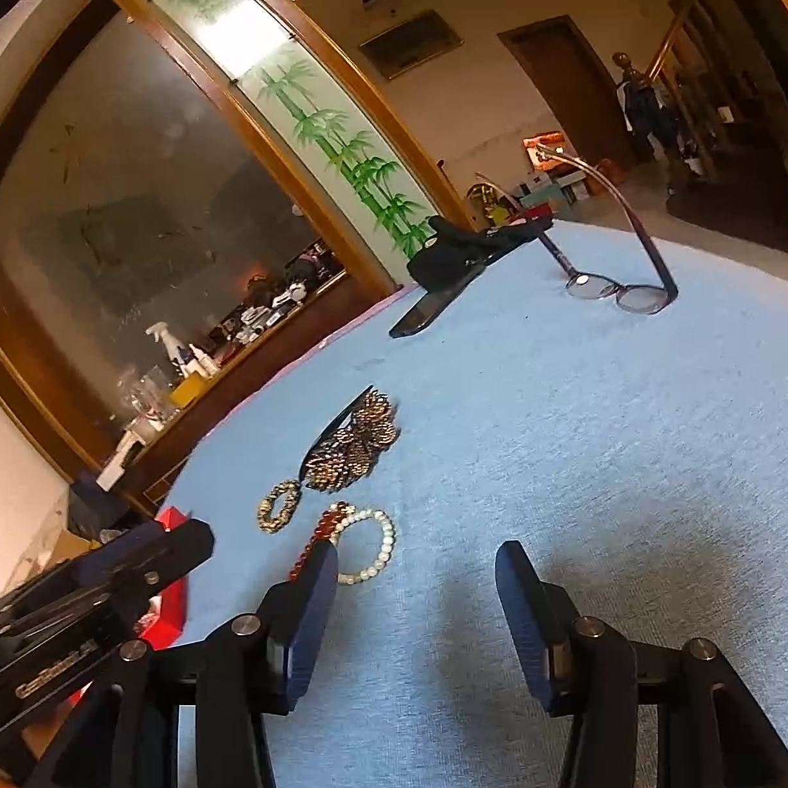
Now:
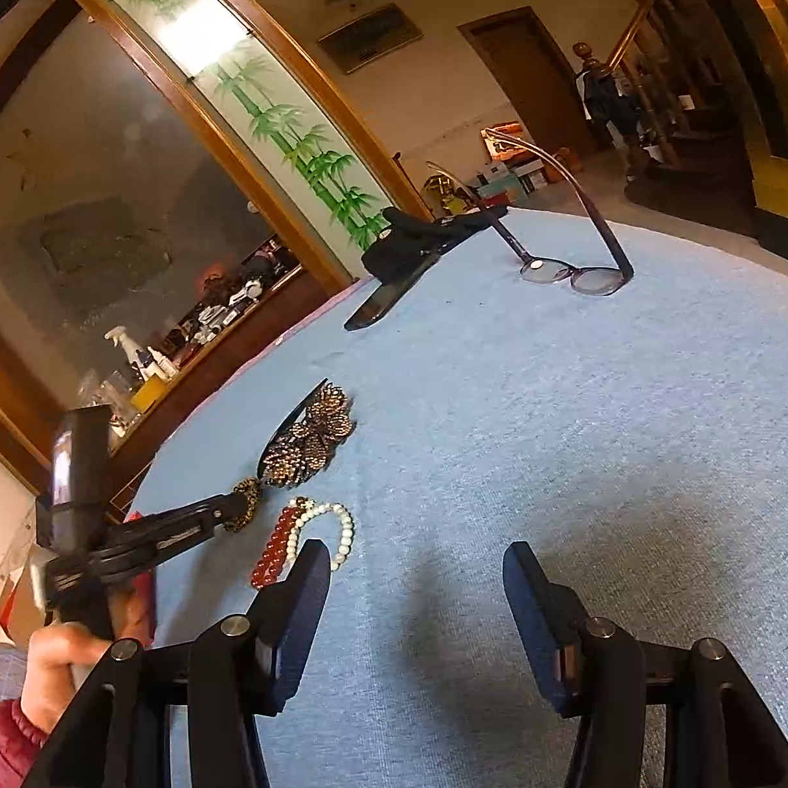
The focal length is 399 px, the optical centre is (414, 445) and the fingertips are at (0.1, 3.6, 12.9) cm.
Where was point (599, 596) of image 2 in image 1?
[633, 614]
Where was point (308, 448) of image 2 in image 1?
[351, 454]
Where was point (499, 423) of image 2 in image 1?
[542, 439]
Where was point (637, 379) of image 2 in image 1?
[679, 400]
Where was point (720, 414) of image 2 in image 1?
[758, 439]
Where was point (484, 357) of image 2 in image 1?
[528, 371]
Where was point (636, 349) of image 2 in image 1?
[679, 371]
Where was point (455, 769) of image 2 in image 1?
[481, 777]
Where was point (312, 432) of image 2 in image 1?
[356, 438]
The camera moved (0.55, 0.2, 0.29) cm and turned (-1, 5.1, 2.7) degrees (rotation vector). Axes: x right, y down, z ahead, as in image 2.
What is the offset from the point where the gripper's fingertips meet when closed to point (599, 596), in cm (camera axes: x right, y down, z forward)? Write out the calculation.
In image 1: (633, 614)
Lens distortion: too large to triangulate
Depth by eye ~ 13.0 cm
Right of the camera ~ 6.9 cm
Down from the camera ~ 5.6 cm
Offset = (right, down, depth) - fingertips = (6.9, 5.6, 13.0) - (0.1, 3.6, 12.9) = (6.8, 2.0, 0.1) cm
If I closed now, would that point be between the fingertips? no
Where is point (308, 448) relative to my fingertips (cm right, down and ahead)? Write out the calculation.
In image 1: (351, 454)
Lens distortion: small
Corrected for the turn = (351, 454) rotated by (1, -5.1, -2.7) degrees = (314, 451)
Shift in x = 314 - 308 = 6 px, too small to triangulate
Depth by eye ~ 30.4 cm
Right of the camera ~ -8.3 cm
Down from the camera ~ 0.2 cm
Offset = (right, down, depth) - fingertips = (-8.3, 0.2, 30.4) - (0.1, 3.6, 12.9) = (-8.4, -3.4, 17.5) cm
If I closed now, would that point be between the fingertips? no
